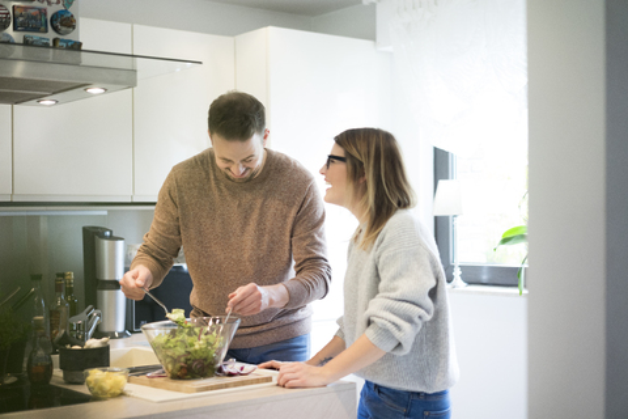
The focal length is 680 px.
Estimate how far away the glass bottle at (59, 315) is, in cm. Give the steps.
Endpoints: (58, 277), (57, 351)
Actual size ~ 24.5 cm
Size in pixels = sqrt((58 - 57)**2 + (351 - 277)**2) = 74 px
Depth = focal length * actual size / size in pixels = 680 * 24.5 / 74 = 225.1 cm
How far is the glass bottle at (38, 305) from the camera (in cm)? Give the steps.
Endpoints: (40, 273), (47, 336)
Actual size ~ 19.5 cm
Size in pixels = sqrt((47 - 40)**2 + (336 - 273)**2) = 63 px
Depth = focal length * actual size / size in pixels = 680 * 19.5 / 63 = 210.5 cm
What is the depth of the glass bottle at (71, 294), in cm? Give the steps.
Endpoints: (66, 271), (74, 315)
Actual size ~ 15.9 cm
Size in pixels = sqrt((74 - 66)**2 + (315 - 271)**2) = 45 px
Depth = focal length * actual size / size in pixels = 680 * 15.9 / 45 = 240.3 cm
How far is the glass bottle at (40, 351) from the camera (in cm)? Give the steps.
Endpoints: (40, 315), (39, 385)
Actual size ~ 15.8 cm
Size in pixels = sqrt((40 - 39)**2 + (385 - 315)**2) = 70 px
Depth = focal length * actual size / size in pixels = 680 * 15.8 / 70 = 153.5 cm
